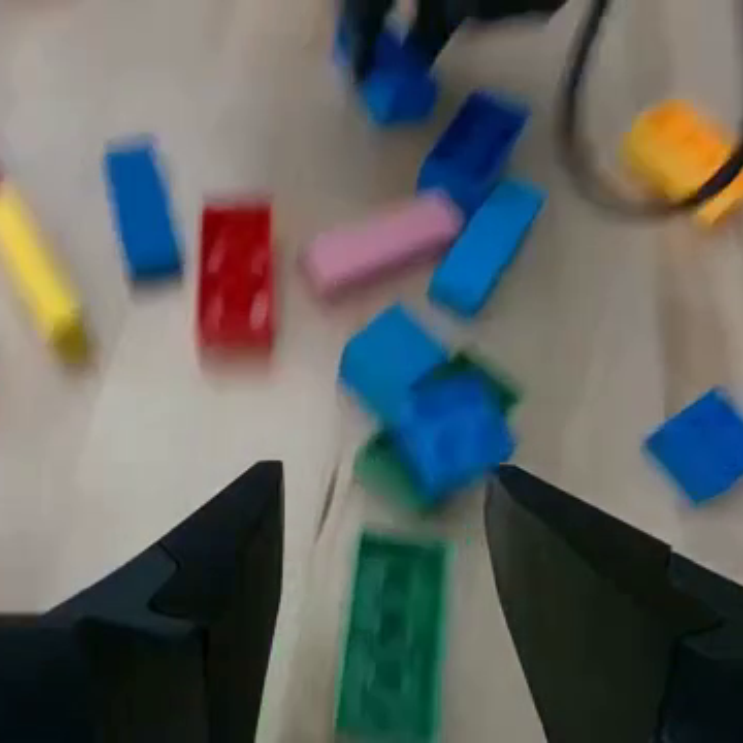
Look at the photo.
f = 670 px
(1) Move the end effector until it points at the blue brick located at column 139, row 195 — how far in each direction, sideways and vertical?
A) 87 mm to the left / 30 mm down
B) 87 mm to the left / 30 mm up
C) 87 mm to the right / 30 mm up
D) 87 mm to the right / 30 mm down
Solution: B)
(2) Which is nearer to the fingers' tips: the green block located at column 399, row 585 or the blue block located at column 706, row 446?
A) the blue block
B) the green block
Solution: B)
(3) Would moving the gripper 300 mm in its pointing direction leave it still before the blue brick located at column 139, row 195?
A) Yes
B) No
Solution: B)
